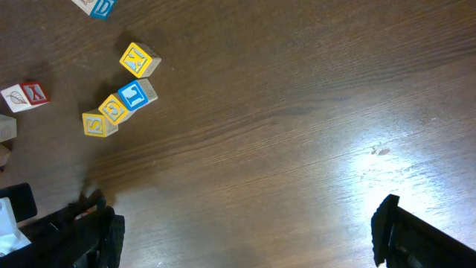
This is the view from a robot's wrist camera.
- Edge to edge, how wide is the yellow cube located at (113, 109)? Use millimetres. Number only.
= 34
- width of the block located at (98, 126)? Use millimetres. Number only.
= 36
- Q: distance between the block located at (98, 126) and the yellow cube located at (113, 109)? Use millimetres. Number only.
= 35
- Camera distance of the yellow cube located at (113, 109)? Use millimetres. Number only.
= 306
